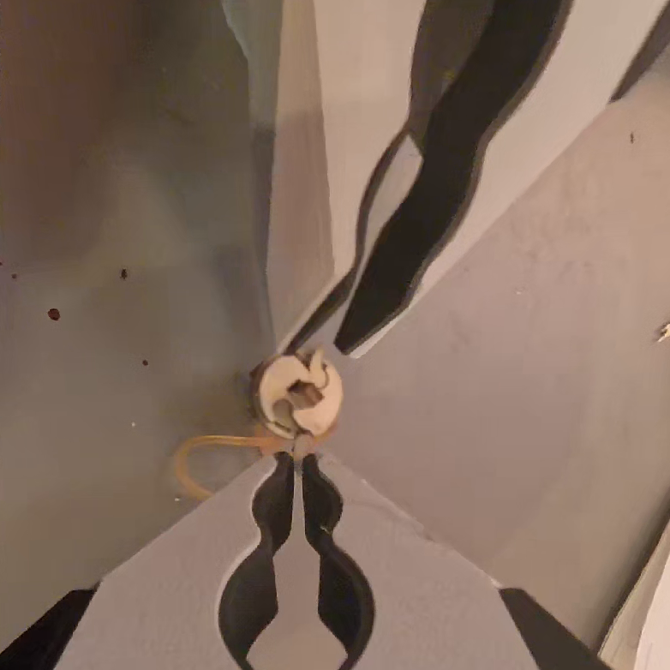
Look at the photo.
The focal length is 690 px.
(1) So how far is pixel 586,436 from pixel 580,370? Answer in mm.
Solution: 20 mm.
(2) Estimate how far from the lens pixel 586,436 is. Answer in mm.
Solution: 217 mm.
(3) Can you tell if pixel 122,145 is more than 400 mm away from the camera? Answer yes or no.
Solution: No.
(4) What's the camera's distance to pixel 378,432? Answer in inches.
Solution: 7.7 in.
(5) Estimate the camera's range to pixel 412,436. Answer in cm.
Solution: 19.8 cm.
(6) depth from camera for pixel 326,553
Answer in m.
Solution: 0.099 m.
